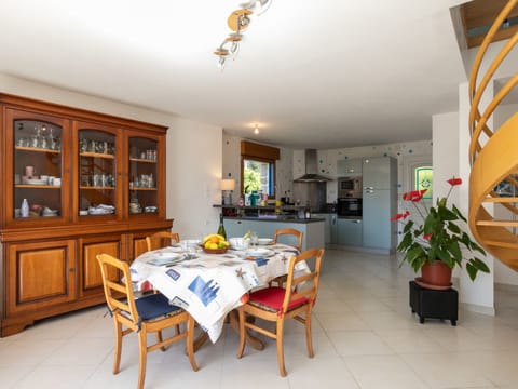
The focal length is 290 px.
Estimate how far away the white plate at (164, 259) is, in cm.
222.5
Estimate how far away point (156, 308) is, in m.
2.04
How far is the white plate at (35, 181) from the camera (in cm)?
289.6
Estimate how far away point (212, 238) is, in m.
2.56
